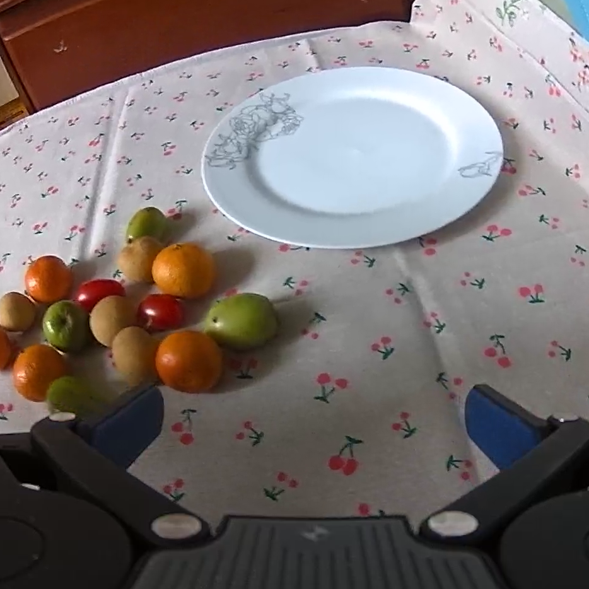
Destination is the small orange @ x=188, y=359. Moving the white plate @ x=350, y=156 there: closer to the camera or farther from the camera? closer
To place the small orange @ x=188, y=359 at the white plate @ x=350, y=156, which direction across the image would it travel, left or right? right
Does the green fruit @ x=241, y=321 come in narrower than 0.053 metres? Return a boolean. True
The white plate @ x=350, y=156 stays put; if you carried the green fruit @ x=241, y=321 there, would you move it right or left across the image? right
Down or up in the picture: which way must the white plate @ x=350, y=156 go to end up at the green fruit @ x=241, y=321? down
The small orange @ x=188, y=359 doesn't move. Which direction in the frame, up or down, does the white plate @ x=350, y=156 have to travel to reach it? down
